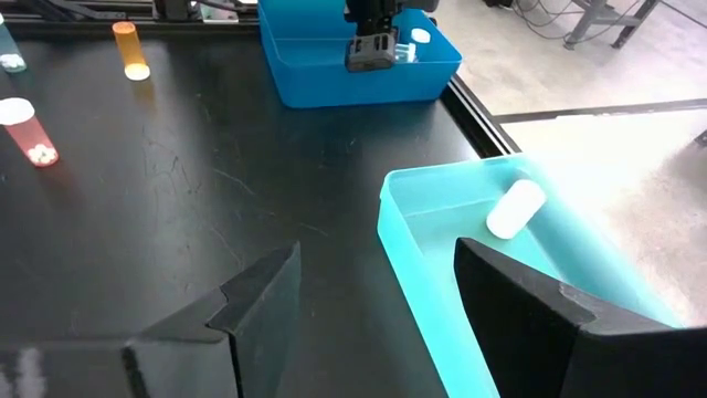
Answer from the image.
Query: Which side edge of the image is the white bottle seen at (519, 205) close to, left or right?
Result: right
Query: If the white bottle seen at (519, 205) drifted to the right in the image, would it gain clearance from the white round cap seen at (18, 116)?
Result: yes
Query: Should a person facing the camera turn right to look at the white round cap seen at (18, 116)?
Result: yes
